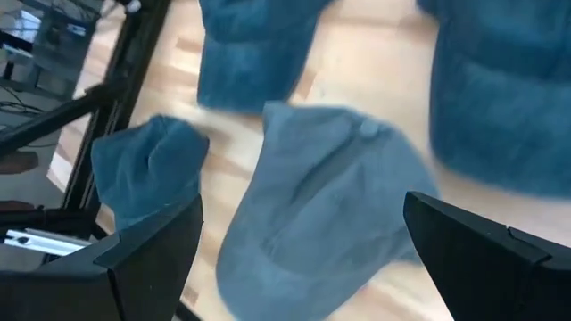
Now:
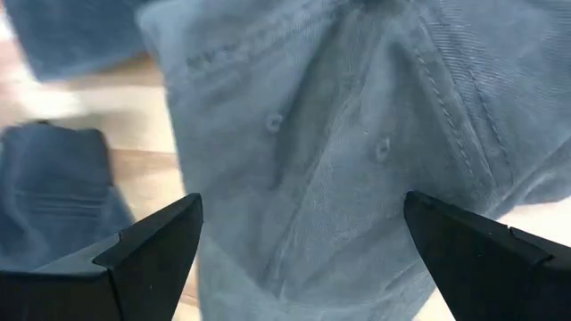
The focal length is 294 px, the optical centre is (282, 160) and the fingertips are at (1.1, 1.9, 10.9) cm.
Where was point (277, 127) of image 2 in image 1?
[307, 178]
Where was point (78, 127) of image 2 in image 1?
[200, 133]
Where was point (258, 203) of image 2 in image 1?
[278, 209]
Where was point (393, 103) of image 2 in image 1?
[351, 184]
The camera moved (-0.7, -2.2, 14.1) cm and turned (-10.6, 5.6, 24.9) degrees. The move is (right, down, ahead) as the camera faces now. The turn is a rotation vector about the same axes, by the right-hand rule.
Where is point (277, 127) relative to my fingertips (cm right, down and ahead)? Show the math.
Same point in image 1: (307, 178)
Lens distortion: small
Without the rotation = (307, 178) rotated by (10.6, -5.6, -24.9) degrees = (273, 119)
Shift in y = 119 - 127 = -8 px, too small to triangulate
Depth: about 12.0 cm
Right of the camera = (x - centre x) * depth / focal length = (277 - 282) * 12.0 / 294 = -0.2 cm
Down from the camera = (y - centre y) * depth / focal length = (127 - 160) * 12.0 / 294 = -1.3 cm
From the fingertips = (right, down, depth) - fingertips = (-0.2, -1.3, 12.0) - (1.1, 1.9, 10.9) = (-1.3, -3.2, 1.1) cm
Is that point where the fingertips would close? no
